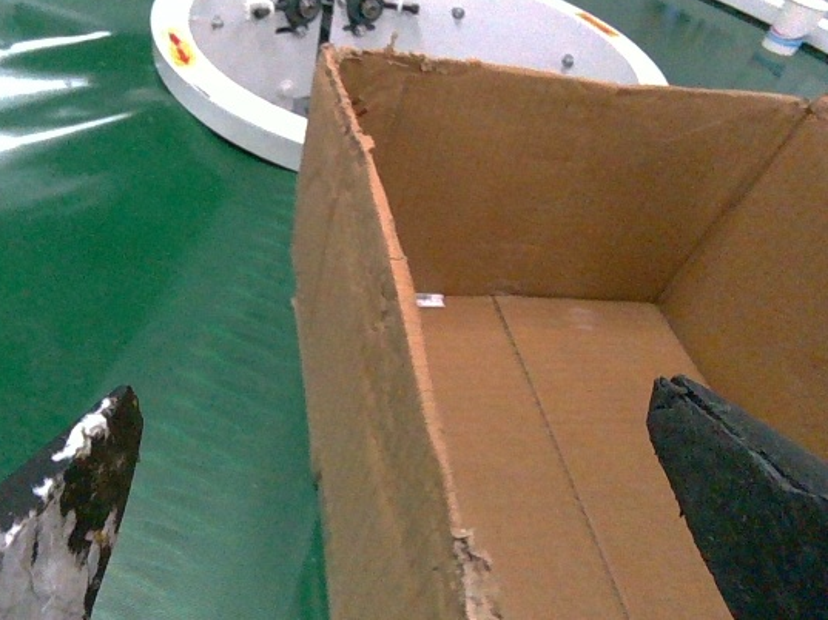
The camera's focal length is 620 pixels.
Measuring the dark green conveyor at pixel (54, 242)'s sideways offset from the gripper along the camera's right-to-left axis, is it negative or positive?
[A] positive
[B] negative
A
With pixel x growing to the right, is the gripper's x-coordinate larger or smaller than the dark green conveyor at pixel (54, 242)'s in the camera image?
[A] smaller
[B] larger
B
